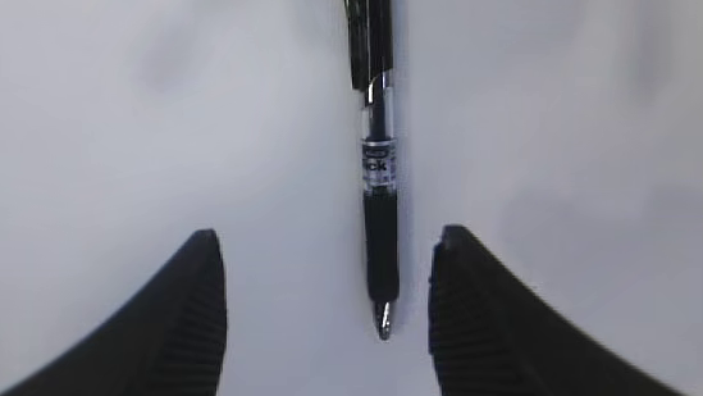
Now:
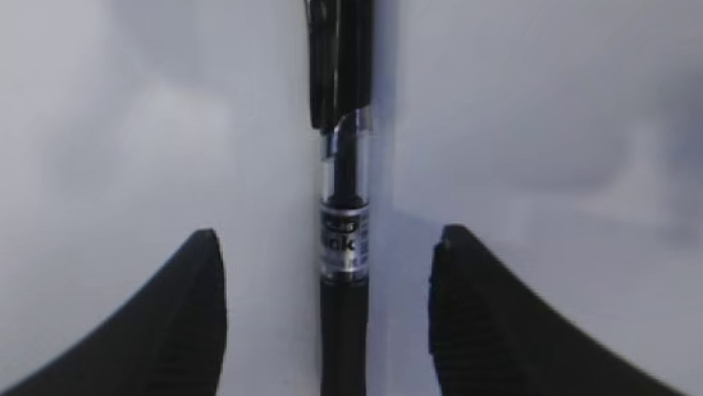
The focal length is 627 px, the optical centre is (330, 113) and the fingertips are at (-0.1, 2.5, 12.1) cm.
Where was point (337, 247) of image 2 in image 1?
[374, 169]
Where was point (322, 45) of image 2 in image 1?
[357, 32]
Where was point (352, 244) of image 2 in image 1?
[385, 165]
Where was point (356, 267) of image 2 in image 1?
[388, 182]
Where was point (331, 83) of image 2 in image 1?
[365, 57]
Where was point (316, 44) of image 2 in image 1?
[354, 31]
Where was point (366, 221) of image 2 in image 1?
[394, 150]
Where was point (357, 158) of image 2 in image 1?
[385, 106]
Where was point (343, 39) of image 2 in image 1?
[372, 26]
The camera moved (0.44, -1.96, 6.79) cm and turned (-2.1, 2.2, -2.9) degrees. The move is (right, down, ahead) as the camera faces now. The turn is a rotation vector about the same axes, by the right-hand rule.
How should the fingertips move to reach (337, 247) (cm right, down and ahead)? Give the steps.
In image 1: (374, 169)
Lens distortion: small
Without the rotation = (374, 169) rotated by (2.1, -2.2, 2.9) degrees = (347, 147)
Shift in y = 147 - 247 = -100 px
Pixels from centre = 147 - 113 = 34 px
Depth = (focal length * move down - pixels from centre * move ahead) / shift = (627 * (-1.96) - 34 * 6.79) / (-100) = (-1228.92 - 230.86) / (-100) = -1459.78 / (-100) = 14.6 cm
Right of the camera = (x - centre x) * depth / focal length = (337 - 330) * 14.6 / 627 = 0.2 cm
Down from the camera = (y - centre y) * depth / focal length = (247 - 113) * 14.6 / 627 = 3.1 cm
Offset = (right, down, depth) - fingertips = (0.2, 3.1, 14.6) - (-0.1, 2.5, 12.1) = (0.3, 0.6, 2.5) cm
Between the fingers? no
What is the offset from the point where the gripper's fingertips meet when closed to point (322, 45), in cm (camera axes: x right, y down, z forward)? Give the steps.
In image 1: (357, 32)
Lens distortion: small
Without the rotation = (357, 32) rotated by (2.1, -2.2, 2.9) degrees = (338, 9)
Shift in y = 9 - 45 = -36 px
Pixels from centre = 9 - 113 = -104 px
Depth = (focal length * move down - pixels from centre * move ahead) / shift = (627 * (-1.96) - (-104) * 6.79) / (-36) = (-1228.92 - (-706.16)) / (-36) = -522.76 / (-36) = 14.5 cm
Right of the camera = (x - centre x) * depth / focal length = (322 - 330) * 14.5 / 627 = -0.2 cm
Down from the camera = (y - centre y) * depth / focal length = (45 - 113) * 14.5 / 627 = -1.6 cm
Offset = (right, down, depth) - fingertips = (-0.2, -1.6, 14.5) - (-0.1, 2.5, 12.1) = (-0.1, -4.1, 2.4) cm
Between the fingers? no
